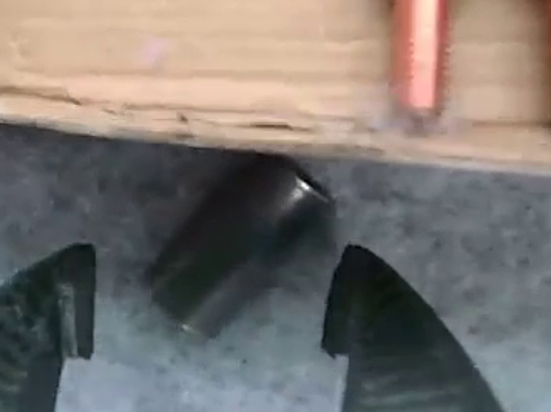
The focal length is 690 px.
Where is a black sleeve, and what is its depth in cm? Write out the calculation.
Pixel: (243, 233)
Edge pixels: (168, 315), (302, 169)
Span in the image = sqrt((302 - 168)^2 + (315 - 169)^2) = 198 px
Actual span: about 4.0 cm
Distance = focal length * actual span / span in the image = 690 * 4.0 / 198 = 13.9 cm
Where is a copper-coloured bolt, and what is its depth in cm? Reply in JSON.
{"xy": [422, 20], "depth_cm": 12.5}
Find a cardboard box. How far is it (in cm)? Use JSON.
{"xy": [147, 68], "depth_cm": 14.8}
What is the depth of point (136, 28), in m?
0.149
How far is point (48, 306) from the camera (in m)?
0.110
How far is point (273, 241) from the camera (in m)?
0.137
